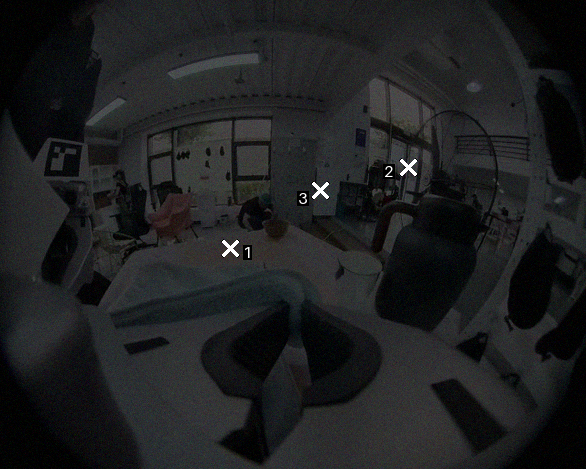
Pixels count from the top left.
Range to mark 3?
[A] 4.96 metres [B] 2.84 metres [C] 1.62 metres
[B] 2.84 metres
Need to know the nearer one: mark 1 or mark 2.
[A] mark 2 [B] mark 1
[B] mark 1
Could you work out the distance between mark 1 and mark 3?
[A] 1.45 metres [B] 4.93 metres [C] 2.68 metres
[C] 2.68 metres
